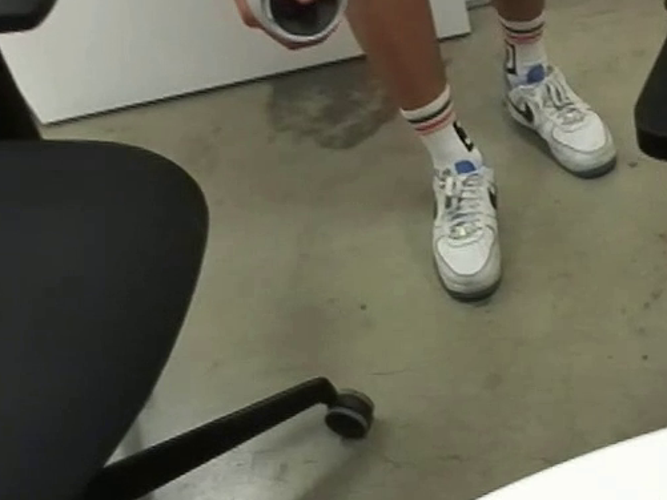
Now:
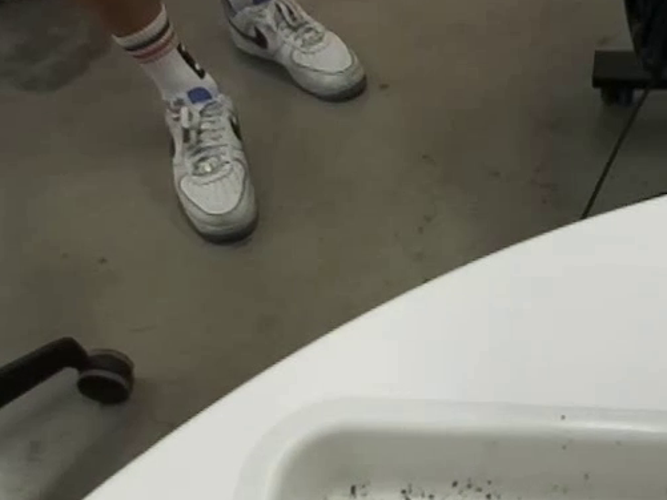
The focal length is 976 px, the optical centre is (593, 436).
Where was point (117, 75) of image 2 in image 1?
[401, 139]
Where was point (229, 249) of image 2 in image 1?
[471, 307]
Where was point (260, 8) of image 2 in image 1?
[532, 87]
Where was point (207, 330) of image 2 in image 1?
[441, 380]
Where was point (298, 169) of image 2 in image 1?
[543, 238]
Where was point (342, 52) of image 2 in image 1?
[599, 132]
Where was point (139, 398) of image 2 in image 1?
[374, 436]
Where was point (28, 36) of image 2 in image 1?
[334, 99]
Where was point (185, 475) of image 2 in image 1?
out of view
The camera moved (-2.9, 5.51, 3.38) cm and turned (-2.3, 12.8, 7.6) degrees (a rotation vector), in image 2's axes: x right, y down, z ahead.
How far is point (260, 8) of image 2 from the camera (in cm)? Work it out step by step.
In image 1: (532, 87)
Lens distortion: small
Without the rotation = (532, 87) rotated by (2.3, -12.8, -7.6) degrees = (252, 52)
Shift in y = 52 - 8 = 44 px
Pixels from centre = 52 - 436 = -384 px
Depth = (focal length · move down - pixels from centre · move ahead) / shift = (976 · 5.51 - (-384) · 3.38) / 44 = (5377.76 - (-1297.92)) / 44 = 6675.68 / 44 = 151.7 cm
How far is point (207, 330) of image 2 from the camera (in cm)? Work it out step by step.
In image 1: (441, 380)
Lens distortion: small
Without the rotation = (441, 380) rotated by (2.3, -12.8, -7.6) degrees = (196, 373)
Shift in y = 373 - 330 = 43 px
Pixels from centre = 373 - 436 = -63 px
Depth = (focal length · move down - pixels from centre · move ahead) / shift = (976 · 5.51 - (-63) · 3.38) / 43 = (5377.76 - (-212.94)) / 43 = 5590.7 / 43 = 130.0 cm
